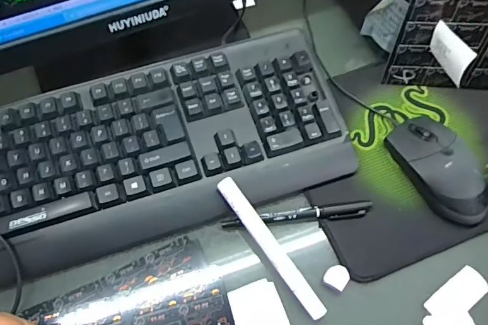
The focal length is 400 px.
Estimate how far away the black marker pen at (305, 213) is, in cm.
37.2
